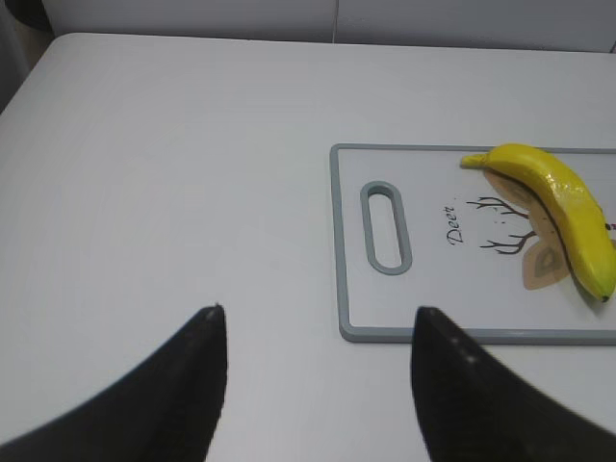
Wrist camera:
Prompt: Let me know the depth of point x=115, y=256. In mm, please. A rough figure will do.
Response: Roughly 420 millimetres

Prompt: How far back from the lens is point x=147, y=103 in mm? A rough figure will do.
Response: Roughly 569 millimetres

Prompt: From the camera, how far is point x=580, y=212 in mm? A rough figure will do.
Response: Roughly 422 millimetres

Prompt: Point x=423, y=92 vs point x=525, y=172: is the first one nearer the camera?
Response: No

Prompt: Estimate the distance between the camera and point x=213, y=84. In mm, please. A rough figure will do.
Response: Roughly 599 millimetres

